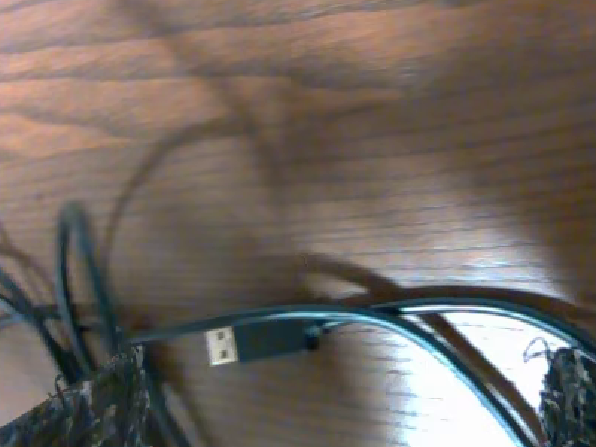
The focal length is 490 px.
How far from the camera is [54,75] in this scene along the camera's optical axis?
0.198 metres

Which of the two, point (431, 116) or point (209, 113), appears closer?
point (431, 116)

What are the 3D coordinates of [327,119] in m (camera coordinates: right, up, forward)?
(0.009, 0.030, 0.138)

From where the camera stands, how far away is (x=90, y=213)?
0.197 meters

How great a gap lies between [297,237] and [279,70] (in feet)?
0.165

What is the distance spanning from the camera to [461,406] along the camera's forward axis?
0.419 feet

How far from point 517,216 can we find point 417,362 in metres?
0.049

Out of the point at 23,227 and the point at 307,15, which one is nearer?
the point at 307,15

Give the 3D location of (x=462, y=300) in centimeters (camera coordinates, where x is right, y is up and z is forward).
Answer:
(4.3, -2.0, 12.3)

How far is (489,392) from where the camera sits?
12.2 cm

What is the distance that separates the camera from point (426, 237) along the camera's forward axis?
12.7 centimetres

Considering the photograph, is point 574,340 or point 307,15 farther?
point 307,15

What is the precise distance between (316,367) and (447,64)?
0.096 meters

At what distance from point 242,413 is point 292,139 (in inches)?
3.75

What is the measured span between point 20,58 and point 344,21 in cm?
15.0

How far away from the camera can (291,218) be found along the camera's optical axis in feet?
0.488

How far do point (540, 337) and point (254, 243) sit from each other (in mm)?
87

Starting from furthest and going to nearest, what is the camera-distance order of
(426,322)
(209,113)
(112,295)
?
(112,295)
(209,113)
(426,322)

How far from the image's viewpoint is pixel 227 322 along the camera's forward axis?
0.165 metres

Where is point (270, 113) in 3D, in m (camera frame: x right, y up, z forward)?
(-0.008, 0.033, 0.148)

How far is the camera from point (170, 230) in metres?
0.175

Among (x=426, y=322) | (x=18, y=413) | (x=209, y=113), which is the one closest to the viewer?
(x=426, y=322)

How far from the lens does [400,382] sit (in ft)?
0.447
